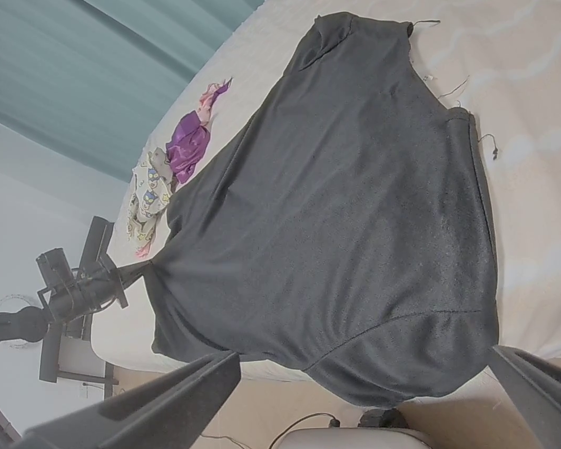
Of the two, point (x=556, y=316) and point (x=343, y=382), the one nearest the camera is point (x=556, y=316).
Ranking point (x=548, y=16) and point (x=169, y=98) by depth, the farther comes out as point (x=169, y=98).
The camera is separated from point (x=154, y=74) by 1.78 m.
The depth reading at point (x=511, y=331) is 0.12 m.
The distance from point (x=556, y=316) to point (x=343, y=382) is 0.18 m.
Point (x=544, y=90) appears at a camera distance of 0.12 m.
